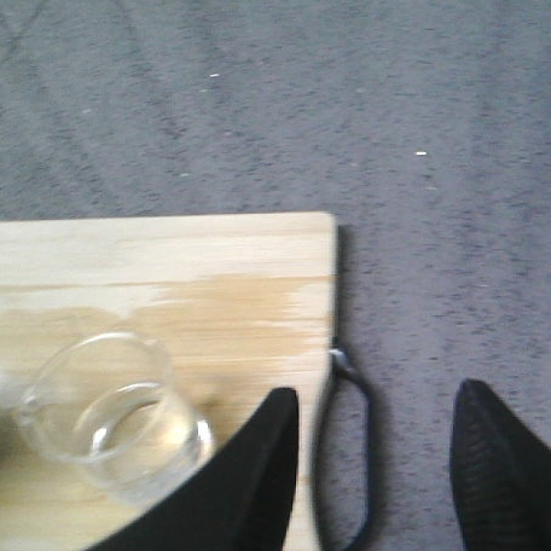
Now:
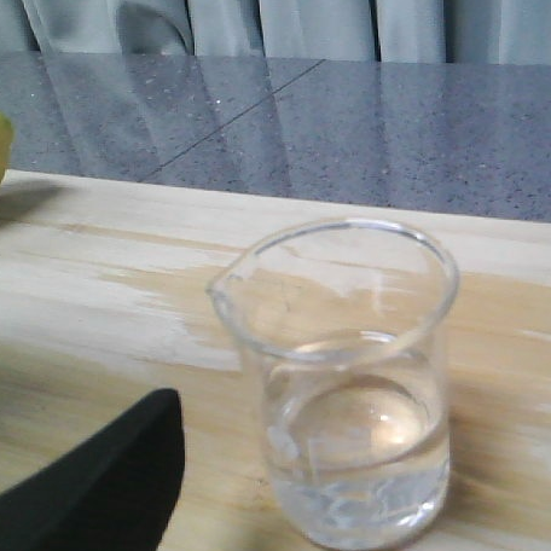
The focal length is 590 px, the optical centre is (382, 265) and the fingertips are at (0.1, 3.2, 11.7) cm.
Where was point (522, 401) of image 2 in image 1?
[256, 379]
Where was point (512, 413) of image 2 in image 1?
[250, 390]
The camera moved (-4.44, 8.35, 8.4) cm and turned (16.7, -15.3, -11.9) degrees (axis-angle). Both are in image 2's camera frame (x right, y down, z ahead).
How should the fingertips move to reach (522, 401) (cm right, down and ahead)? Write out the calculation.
In image 1: (256, 379)
Lens distortion: small
Corrected for the turn = (256, 379) rotated by (-16.7, 15.3, 11.9) degrees = (370, 552)
Shift in x = 370 − 522 = -152 px
Pixels from centre = 370 − 382 = -12 px
Depth = (focal length × move right − pixels from centre × move ahead) ÷ shift = (590 × (-4.44) − (-12) × 8.4) ÷ (-152) = (-2619.6 − (-100.8)) ÷ (-152) = -2518.8 ÷ (-152) = 16.6 cm
Right of the camera = (x − centre x) × depth ÷ focal length = (522 − 382) × 16.6 ÷ 590 = 3.9 cm
Down from the camera = (y − centre y) × depth ÷ focal length = (401 − 265) × 16.6 ÷ 590 = 3.8 cm
From the fingertips = (right, down, depth) − fingertips = (3.9, 3.8, 16.6) − (0.1, 3.2, 11.7) = (3.8, 0.6, 4.9) cm
Between the fingers? no
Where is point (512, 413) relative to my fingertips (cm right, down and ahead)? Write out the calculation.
In image 1: (250, 390)
Lens distortion: small
Corrected for the turn = (250, 390) rotated by (-16.7, 15.3, 11.9) degrees = (361, 563)
Shift in x = 361 − 512 = -151 px
Pixels from centre = 361 − 382 = -21 px
Depth = (focal length × move right − pixels from centre × move ahead) ÷ shift = (590 × (-4.44) − (-21) × 8.4) ÷ (-151) = (-2619.6 − (-176.4)) ÷ (-151) = -2443.2 ÷ (-151) = 16.2 cm
Right of the camera = (x − centre x) × depth ÷ focal length = (512 − 382) × 16.2 ÷ 590 = 3.6 cm
Down from the camera = (y − centre y) × depth ÷ focal length = (413 − 265) × 16.2 ÷ 590 = 4.1 cm
From the fingertips = (right, down, depth) − fingertips = (3.6, 4.1, 16.2) − (0.1, 3.2, 11.7) = (3.5, 0.9, 4.5) cm
Between the fingers? no
